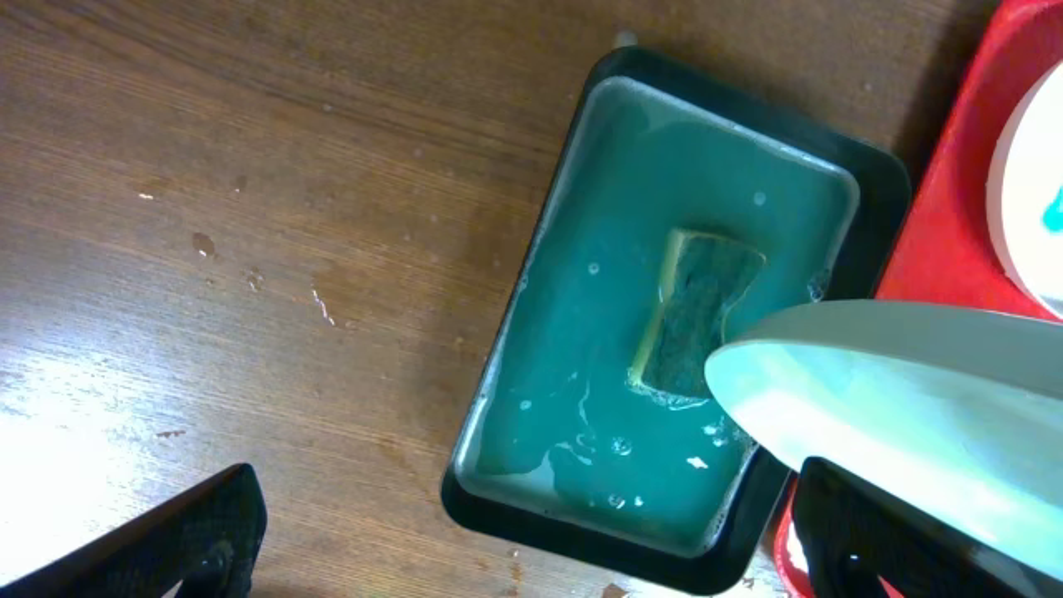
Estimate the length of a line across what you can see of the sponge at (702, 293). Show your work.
Physical size ≈ 9.5 cm
Edge pixels: (675, 392), (719, 236)
Apparent size = √((719 - 675)² + (392 - 236)²) = 162 px
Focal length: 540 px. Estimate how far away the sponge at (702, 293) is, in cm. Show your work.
Depth = focal length · physical size / apparent size = 540 · 9.5 / 162 = 31.7 cm
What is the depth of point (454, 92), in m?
0.304
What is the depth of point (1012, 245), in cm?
32.8
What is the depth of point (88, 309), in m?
0.304
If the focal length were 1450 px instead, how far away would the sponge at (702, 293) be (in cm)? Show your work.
Depth = focal length · physical size / apparent size = 1450 · 9.5 / 162 = 85.0 cm
